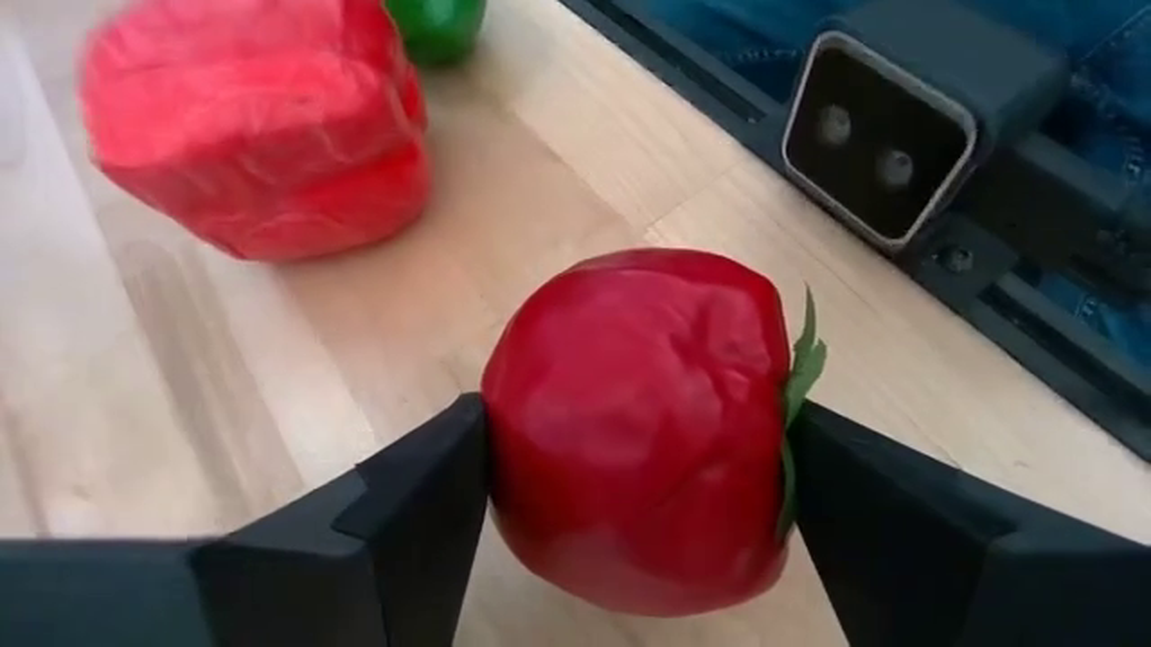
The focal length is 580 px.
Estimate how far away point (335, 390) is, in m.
0.166
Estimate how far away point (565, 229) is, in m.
0.178
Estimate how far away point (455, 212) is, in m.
0.186
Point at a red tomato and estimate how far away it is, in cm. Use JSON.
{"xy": [641, 432], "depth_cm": 8.8}
